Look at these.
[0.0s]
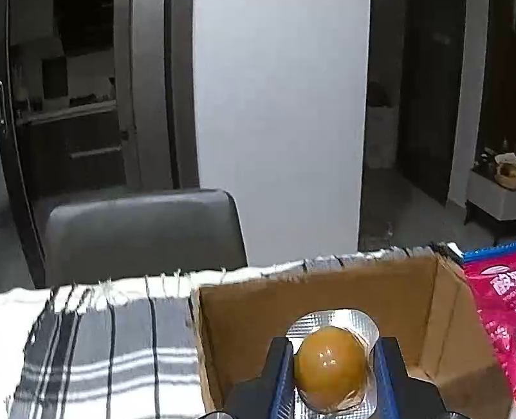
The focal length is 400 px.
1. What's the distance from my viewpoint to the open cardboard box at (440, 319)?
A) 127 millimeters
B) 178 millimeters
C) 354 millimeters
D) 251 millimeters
C) 354 millimeters
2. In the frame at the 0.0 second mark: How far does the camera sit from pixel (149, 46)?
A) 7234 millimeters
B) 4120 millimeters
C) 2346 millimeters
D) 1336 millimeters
D) 1336 millimeters
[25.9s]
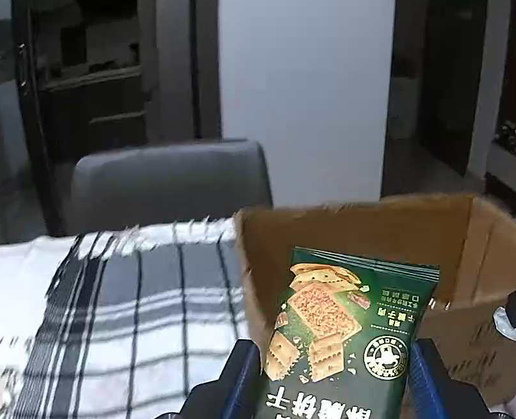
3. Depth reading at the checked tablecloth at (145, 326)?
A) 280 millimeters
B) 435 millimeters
B) 435 millimeters
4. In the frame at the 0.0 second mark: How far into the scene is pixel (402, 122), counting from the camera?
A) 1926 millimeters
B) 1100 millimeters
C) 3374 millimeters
C) 3374 millimeters
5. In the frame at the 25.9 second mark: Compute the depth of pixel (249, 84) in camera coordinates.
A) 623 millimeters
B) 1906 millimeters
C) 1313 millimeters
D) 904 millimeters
C) 1313 millimeters
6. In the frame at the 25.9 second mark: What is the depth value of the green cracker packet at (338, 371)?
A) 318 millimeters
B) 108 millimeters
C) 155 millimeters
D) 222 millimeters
B) 108 millimeters
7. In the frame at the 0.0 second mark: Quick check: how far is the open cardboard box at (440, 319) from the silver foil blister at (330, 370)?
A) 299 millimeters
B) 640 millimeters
A) 299 millimeters
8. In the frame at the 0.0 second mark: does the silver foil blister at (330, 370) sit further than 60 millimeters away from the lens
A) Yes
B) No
A) Yes
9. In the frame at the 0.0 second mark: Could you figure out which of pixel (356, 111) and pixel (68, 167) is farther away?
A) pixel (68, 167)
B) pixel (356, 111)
A) pixel (68, 167)
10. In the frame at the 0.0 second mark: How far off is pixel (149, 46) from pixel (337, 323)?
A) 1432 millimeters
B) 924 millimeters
A) 1432 millimeters
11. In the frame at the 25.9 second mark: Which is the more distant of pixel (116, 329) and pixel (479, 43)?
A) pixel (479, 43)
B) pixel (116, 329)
A) pixel (479, 43)
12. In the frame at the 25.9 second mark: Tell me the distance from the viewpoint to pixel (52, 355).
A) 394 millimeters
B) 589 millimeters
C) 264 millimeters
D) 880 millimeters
A) 394 millimeters
